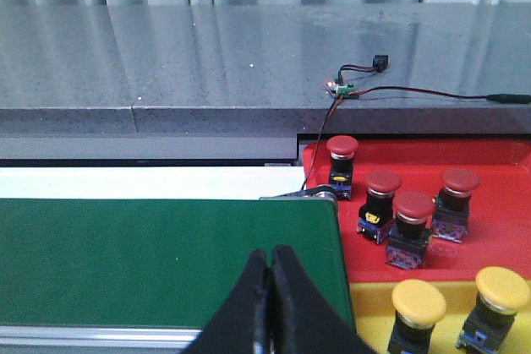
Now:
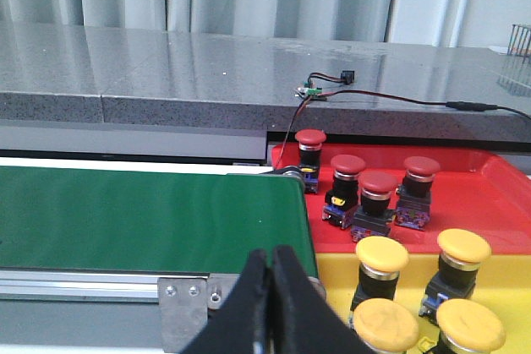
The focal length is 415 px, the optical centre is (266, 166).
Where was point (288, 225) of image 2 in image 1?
[323, 264]
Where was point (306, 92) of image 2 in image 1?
[337, 90]
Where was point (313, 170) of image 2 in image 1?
[345, 178]
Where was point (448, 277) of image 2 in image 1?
[486, 317]
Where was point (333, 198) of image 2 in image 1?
[367, 214]
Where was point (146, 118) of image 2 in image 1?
[177, 127]
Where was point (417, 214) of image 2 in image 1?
[454, 227]
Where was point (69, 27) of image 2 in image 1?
[93, 9]
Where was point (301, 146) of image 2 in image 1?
[333, 155]
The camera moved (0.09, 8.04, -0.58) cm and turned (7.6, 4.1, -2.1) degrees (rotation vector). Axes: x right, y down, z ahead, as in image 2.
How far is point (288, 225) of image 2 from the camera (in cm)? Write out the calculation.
In image 1: (323, 264)
Lens distortion: small
Without the rotation = (323, 264) rotated by (-7.6, -4.1, 2.1) degrees = (290, 325)
Shift in y = 325 − 225 = 100 px
Pixels from centre = 325 − 166 = 159 px
Depth = (focal length × move down − pixels from centre × move ahead) / shift = (415 × 8.04 − 159 × (-0.58)) / 100 = (3336.6 − (-92.22)) / 100 = 3428.82 / 100 = 34.3 cm
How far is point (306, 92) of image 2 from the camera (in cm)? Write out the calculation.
In image 1: (337, 90)
Lens distortion: small
Without the rotation = (337, 90) rotated by (-7.6, -4.1, 2.1) degrees = (308, 148)
Shift in y = 148 − 92 = 56 px
Pixels from centre = 148 − 166 = -18 px
Depth = (focal length × move down − pixels from centre × move ahead) / shift = (415 × 8.04 − (-18) × (-0.58)) / 56 = (3336.6 − 10.44) / 56 = 3326.16 / 56 = 59.4 cm
